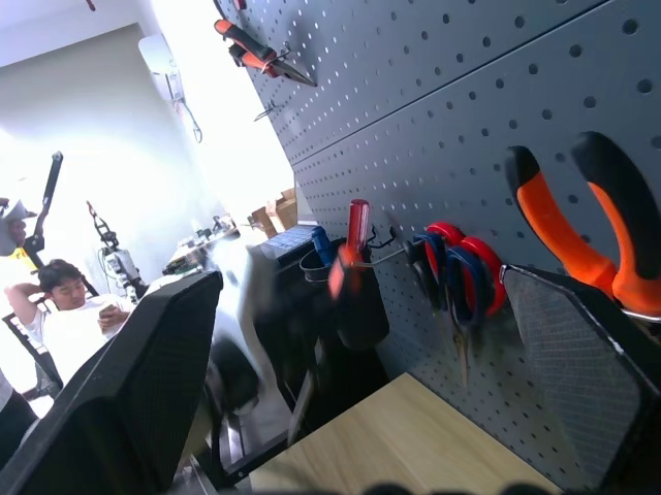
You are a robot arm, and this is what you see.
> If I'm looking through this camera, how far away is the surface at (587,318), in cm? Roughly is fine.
Roughly 7 centimeters from the viewpoint.
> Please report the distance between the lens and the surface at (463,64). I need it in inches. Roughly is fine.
Depth: 9 inches.
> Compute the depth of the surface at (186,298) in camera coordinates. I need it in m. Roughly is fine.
About 0.08 meters from the camera.
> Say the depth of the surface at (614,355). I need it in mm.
About 65 millimeters from the camera.
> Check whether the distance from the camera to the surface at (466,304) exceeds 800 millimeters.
no
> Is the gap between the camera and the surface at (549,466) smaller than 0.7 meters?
yes
